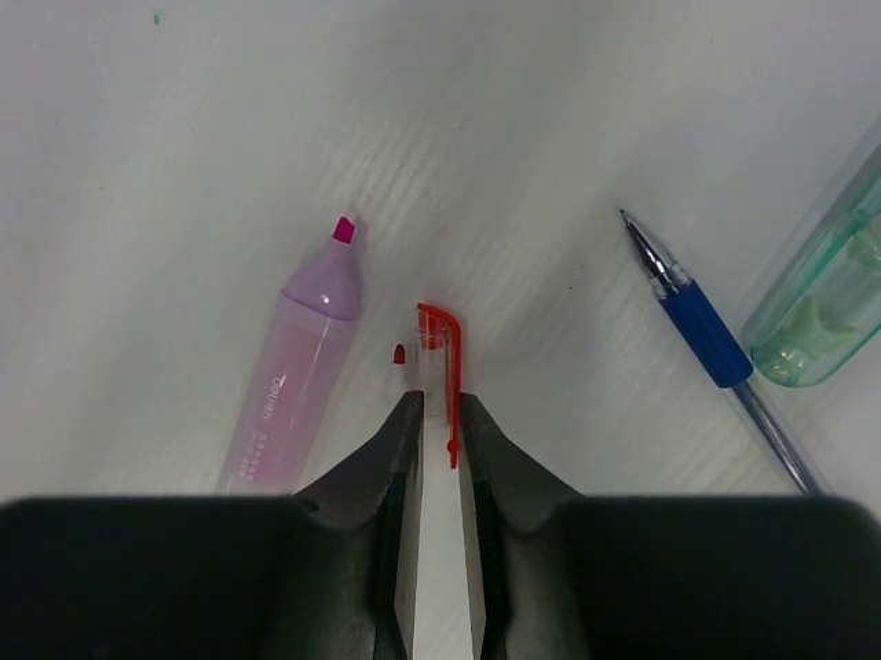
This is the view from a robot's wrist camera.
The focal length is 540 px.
From the camera's view, can you rule out the blue pen at (701, 330) being to the right of the red clip? no
Moving leftward in the image from the pink highlighter pen at (295, 378), is the gripper heading toward or away from the red clip? away from
A robot computes the horizontal offset from the pink highlighter pen at (295, 378) to the blue pen at (701, 330) in image pixels, with x increasing rightward. Is that offset positive or negative? positive
To reach the pale green cap at (828, 294) from the image centre, should the gripper move away from or towards the image's right edge? towards
